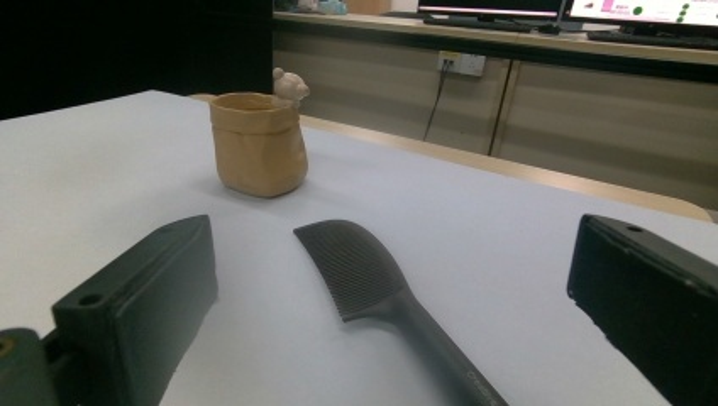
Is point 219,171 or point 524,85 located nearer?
point 219,171

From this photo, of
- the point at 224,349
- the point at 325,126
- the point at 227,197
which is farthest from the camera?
the point at 325,126

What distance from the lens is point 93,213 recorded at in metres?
0.294

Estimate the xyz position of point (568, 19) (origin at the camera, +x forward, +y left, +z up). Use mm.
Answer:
(1471, -845, 738)

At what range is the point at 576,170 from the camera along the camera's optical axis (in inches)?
54.85

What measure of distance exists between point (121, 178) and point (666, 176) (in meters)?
1.589

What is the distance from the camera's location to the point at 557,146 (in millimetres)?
1389

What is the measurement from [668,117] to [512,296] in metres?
1.366

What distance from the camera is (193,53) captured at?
3.693 feet

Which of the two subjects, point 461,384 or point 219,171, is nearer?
point 461,384

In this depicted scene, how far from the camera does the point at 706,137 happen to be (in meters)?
1.167

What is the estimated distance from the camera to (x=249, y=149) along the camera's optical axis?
30.7 centimetres

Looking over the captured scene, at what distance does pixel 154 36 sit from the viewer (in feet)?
3.293

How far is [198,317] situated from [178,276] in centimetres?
1.4

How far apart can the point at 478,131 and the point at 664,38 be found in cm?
70.9

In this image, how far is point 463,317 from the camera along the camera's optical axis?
217 millimetres

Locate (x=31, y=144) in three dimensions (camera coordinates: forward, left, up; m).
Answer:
(0.413, 0.369, 0.065)
